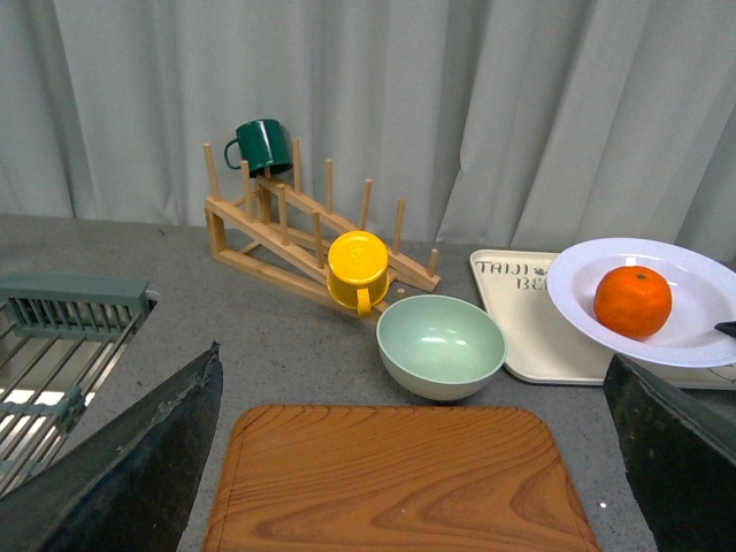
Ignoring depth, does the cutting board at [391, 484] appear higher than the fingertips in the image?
Nope.
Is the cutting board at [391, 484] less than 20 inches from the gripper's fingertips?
Yep.
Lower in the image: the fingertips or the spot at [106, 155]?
The fingertips.
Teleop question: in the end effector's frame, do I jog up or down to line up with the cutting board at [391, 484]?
Down.
